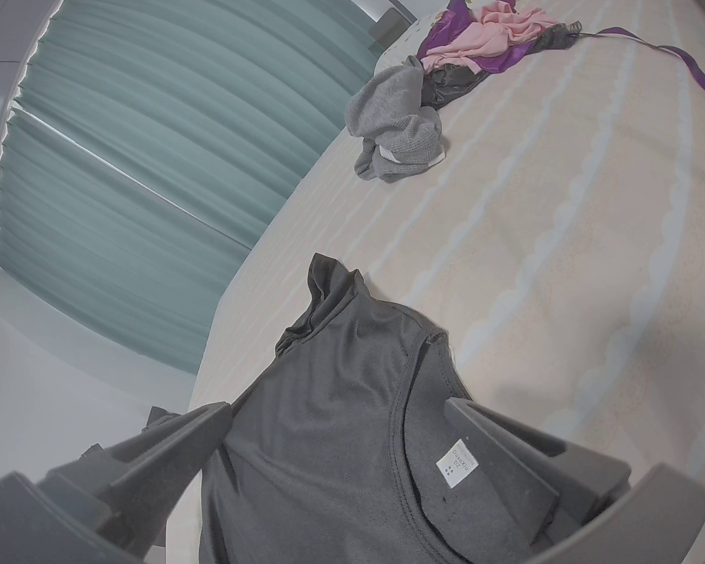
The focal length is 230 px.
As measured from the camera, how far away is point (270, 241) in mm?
888

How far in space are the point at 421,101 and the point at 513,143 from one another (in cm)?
25.0

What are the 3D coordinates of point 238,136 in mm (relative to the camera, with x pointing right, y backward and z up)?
(-672, -1175, 885)

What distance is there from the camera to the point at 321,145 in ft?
4.417

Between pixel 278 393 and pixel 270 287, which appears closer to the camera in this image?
pixel 278 393

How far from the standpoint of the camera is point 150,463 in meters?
0.036

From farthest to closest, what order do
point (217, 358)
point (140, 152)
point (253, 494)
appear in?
point (140, 152) → point (217, 358) → point (253, 494)

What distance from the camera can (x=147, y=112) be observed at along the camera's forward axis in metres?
0.894

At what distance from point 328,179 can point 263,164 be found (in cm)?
89.6

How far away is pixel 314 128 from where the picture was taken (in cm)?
128.0

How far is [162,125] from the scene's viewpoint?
972 mm

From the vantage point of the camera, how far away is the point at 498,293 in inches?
5.99

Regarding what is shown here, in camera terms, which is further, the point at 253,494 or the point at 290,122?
the point at 290,122

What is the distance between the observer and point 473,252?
0.184m

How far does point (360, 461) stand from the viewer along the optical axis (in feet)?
0.511

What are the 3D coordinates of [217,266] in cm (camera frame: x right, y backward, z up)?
(-99.9, -157.0, 11.8)

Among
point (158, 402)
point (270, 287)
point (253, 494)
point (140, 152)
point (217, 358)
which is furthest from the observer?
point (158, 402)

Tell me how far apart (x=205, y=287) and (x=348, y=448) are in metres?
1.864

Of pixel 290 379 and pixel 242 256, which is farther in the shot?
pixel 242 256

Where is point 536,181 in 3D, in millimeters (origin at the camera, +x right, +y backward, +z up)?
(158, -162, 85)

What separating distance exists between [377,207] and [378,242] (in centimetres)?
7.7

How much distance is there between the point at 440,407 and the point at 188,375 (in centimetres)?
274.9

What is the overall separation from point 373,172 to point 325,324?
0.985 ft
